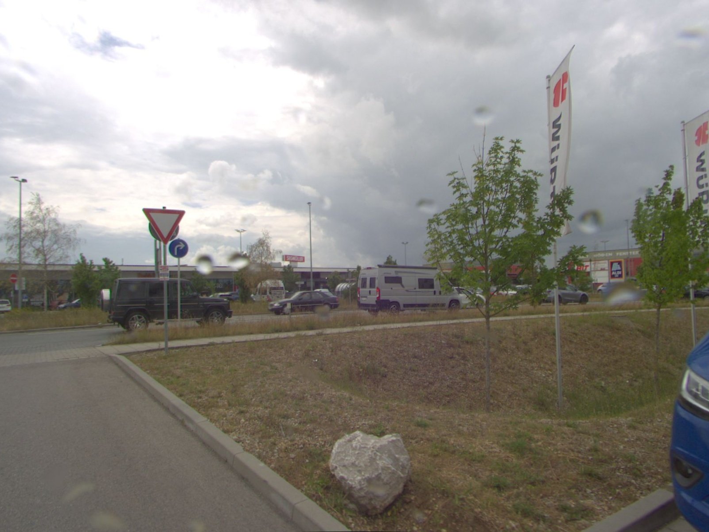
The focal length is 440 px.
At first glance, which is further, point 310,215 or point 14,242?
point 310,215

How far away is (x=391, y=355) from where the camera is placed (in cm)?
1058

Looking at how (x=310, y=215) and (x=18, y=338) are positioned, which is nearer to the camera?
(x=18, y=338)

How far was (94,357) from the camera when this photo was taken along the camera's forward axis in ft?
28.6

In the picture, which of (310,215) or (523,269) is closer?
(523,269)

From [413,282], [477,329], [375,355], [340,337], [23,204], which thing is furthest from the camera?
[23,204]

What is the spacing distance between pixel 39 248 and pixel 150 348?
2491 centimetres

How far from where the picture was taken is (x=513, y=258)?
766 cm

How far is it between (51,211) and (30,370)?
27816 mm

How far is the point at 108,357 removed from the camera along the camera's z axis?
8.67 metres

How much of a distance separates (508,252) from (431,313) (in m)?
12.1

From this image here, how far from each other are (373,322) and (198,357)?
28.5 feet

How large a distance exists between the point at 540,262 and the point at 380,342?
453cm

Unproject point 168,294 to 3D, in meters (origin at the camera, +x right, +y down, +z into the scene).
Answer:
(-7.55, 1.10, 17.65)

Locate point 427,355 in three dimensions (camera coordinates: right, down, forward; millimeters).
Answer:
(1871, 2200, 11033)

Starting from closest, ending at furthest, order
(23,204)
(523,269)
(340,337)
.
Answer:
(523,269)
(340,337)
(23,204)

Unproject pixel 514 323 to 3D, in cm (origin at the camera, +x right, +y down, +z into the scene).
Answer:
(516, 180, 1401)

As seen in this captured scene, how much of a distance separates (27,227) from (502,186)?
32.7m

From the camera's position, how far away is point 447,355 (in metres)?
11.3

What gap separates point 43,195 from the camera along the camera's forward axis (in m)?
29.8

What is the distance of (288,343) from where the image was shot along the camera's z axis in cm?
1040

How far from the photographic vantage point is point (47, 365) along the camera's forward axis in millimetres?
7951

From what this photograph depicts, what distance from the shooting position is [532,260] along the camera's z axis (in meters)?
7.68
